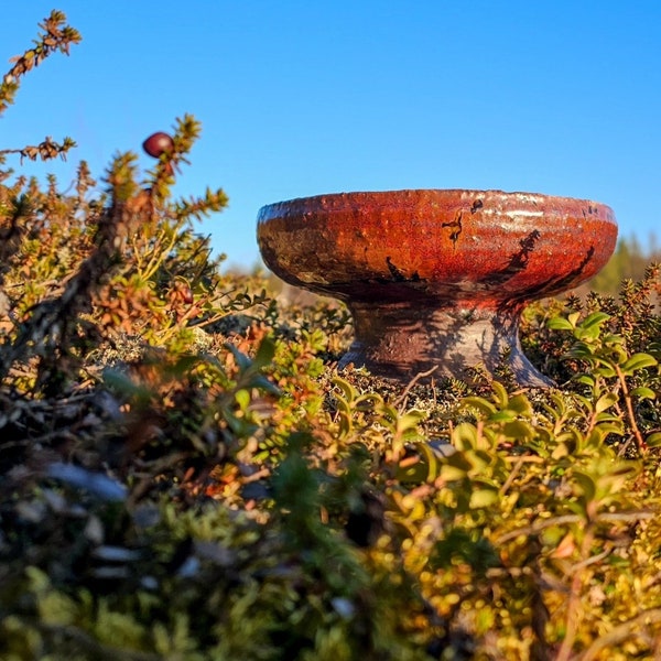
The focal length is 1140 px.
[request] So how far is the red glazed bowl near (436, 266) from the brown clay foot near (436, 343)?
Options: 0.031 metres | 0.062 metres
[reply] 0.031 metres
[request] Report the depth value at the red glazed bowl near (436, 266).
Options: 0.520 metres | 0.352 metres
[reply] 0.352 metres
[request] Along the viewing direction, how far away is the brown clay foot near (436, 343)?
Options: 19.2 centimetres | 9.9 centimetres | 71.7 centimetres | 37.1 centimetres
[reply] 37.1 centimetres
